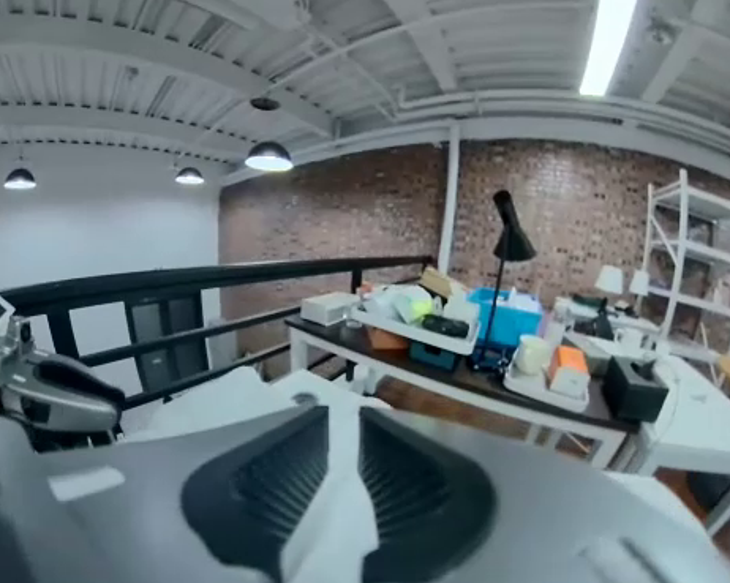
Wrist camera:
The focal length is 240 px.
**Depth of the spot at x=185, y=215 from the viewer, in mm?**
4465 mm.

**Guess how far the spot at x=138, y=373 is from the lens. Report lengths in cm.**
386.0 cm.

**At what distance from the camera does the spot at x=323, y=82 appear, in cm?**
222.3 cm.

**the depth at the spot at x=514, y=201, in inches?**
87.7 in.

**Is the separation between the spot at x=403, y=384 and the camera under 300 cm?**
Yes.

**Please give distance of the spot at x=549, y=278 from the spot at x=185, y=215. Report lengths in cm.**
663.5 cm.

